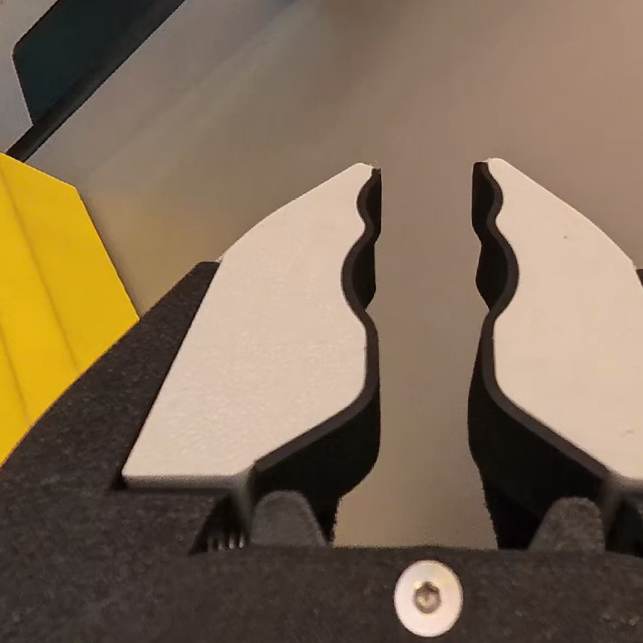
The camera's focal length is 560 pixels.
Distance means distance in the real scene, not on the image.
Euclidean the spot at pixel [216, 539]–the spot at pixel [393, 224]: 6.9 inches.
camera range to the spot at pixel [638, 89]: 6.9 inches.
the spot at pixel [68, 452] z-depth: 3.0 inches.
